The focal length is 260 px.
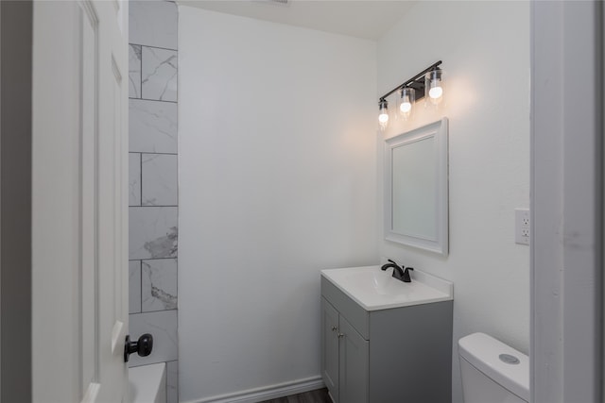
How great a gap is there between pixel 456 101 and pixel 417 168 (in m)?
0.41

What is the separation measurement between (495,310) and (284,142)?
1.43 metres

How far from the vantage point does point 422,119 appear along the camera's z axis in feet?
5.00

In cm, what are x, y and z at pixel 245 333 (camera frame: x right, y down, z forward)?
(-37, 86, 171)

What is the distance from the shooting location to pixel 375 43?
195 cm

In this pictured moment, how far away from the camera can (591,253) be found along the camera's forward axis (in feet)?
0.88

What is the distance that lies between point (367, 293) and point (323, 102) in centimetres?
128

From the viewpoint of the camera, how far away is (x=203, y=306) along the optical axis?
164 centimetres

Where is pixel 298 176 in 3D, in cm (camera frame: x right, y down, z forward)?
(-3, -17, 181)

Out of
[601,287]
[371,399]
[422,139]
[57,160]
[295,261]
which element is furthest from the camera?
[295,261]

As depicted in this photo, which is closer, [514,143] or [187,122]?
[514,143]

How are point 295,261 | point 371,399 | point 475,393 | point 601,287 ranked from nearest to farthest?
point 601,287
point 475,393
point 371,399
point 295,261

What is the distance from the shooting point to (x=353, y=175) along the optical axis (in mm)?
1922

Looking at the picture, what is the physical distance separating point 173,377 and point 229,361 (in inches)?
12.6

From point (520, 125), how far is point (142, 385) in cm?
211

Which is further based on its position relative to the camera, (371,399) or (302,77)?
(302,77)

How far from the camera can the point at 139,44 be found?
1.51 metres

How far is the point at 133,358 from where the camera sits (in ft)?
5.03

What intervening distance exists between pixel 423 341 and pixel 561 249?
1.17m

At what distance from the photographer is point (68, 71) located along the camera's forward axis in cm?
35

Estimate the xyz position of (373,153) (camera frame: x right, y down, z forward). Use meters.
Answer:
(0.53, -0.36, 1.97)

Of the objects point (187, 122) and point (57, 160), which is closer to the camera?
point (57, 160)

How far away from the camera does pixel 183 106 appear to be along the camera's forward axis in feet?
5.28
